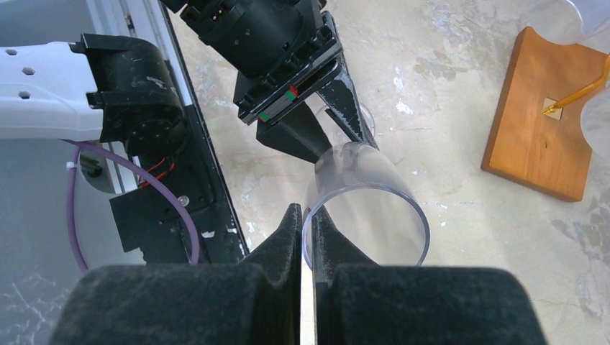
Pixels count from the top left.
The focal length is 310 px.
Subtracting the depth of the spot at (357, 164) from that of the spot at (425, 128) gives twenty-five centimetres.
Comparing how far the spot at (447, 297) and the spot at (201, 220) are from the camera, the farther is the spot at (201, 220).
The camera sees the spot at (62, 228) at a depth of thirty-six centimetres.
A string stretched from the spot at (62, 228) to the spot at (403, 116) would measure forty-three centimetres.
